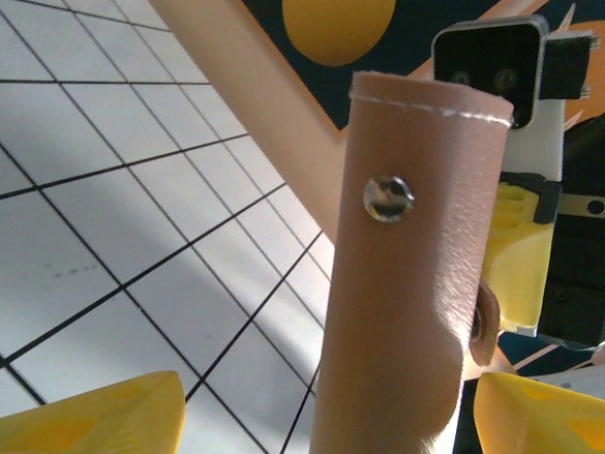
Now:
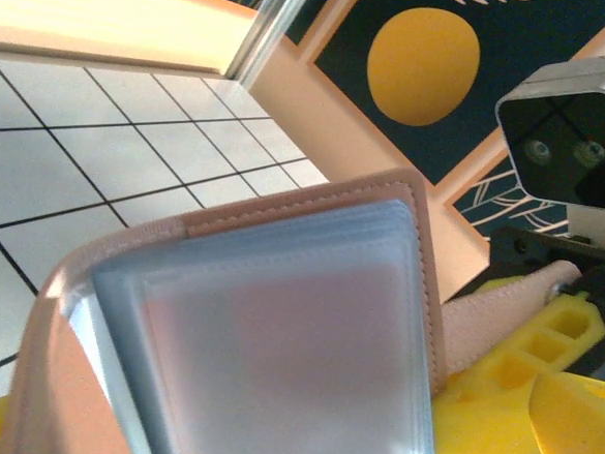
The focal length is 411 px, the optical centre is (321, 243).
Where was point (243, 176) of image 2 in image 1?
[134, 87]
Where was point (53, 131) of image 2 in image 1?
out of view
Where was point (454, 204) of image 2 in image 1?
hidden
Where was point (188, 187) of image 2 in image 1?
[63, 86]
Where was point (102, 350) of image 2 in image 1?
out of view
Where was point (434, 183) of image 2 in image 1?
[340, 128]
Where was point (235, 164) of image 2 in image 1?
[124, 73]
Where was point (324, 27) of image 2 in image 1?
out of view
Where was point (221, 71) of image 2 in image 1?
out of view
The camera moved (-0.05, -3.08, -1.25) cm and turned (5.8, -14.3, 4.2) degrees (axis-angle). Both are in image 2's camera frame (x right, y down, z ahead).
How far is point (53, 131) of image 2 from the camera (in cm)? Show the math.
Match in image 1: out of view, so can't triangulate
Depth by eye ≈ 39.8 cm
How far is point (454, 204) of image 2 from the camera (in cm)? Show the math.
Match in image 1: hidden, so can't triangulate
Depth by eye ≈ 68.5 cm
